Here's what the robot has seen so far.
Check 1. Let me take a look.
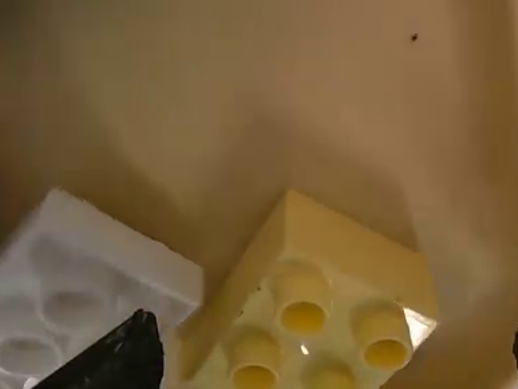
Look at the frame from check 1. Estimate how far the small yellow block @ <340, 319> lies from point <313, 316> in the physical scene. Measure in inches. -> 0.2
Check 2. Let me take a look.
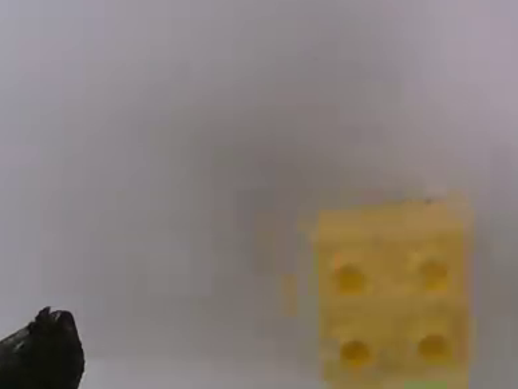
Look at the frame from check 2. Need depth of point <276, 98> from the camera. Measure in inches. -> 4.6
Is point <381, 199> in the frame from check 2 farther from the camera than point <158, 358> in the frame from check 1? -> Yes
